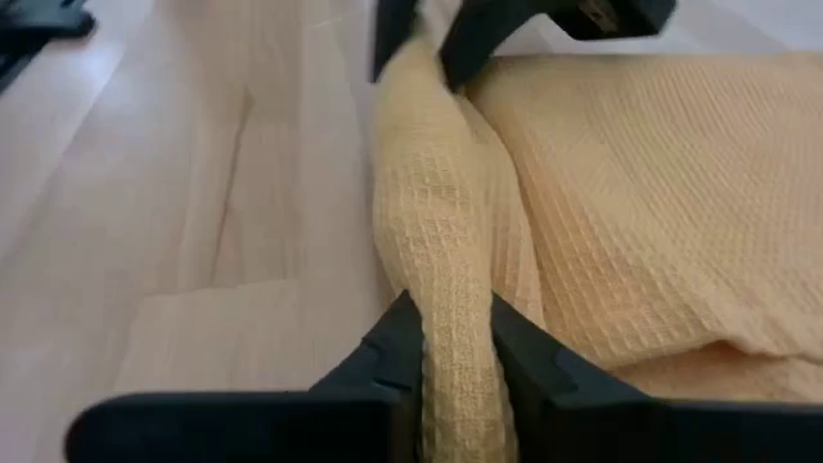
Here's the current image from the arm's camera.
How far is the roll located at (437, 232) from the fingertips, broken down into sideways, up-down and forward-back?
Left 5 mm / up 22 mm / back 4 mm
